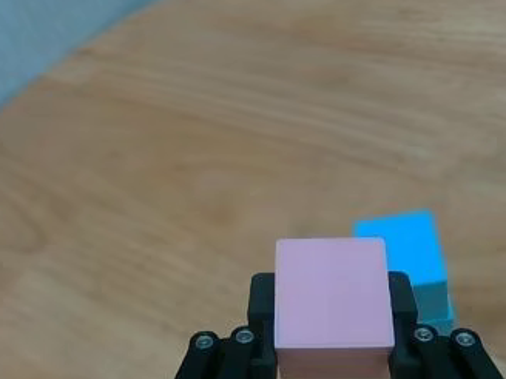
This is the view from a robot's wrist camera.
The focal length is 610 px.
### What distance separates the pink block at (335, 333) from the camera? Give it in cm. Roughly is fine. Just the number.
15

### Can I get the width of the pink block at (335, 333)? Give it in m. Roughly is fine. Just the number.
0.03

